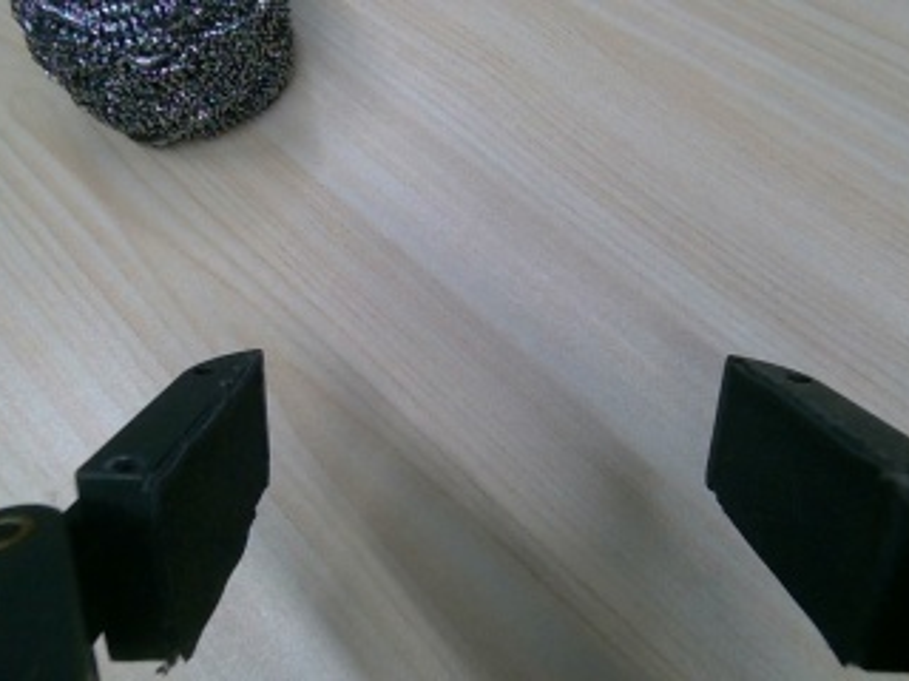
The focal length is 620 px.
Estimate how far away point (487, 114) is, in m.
0.151
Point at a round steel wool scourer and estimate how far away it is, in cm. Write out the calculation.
Pixel: (171, 66)
Endpoints: (49, 72), (288, 72)
Size in pixels = 288 - 49 = 239 px
True size: about 5.2 cm
Depth = focal length * true size / size in pixels = 620 * 5.2 / 239 = 13.5 cm
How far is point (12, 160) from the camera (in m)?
0.157
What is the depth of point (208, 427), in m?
0.073
